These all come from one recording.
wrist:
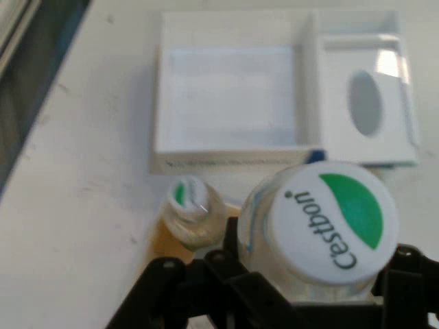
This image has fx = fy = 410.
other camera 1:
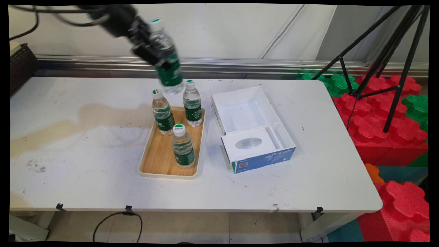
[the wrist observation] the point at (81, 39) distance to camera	24.7 in
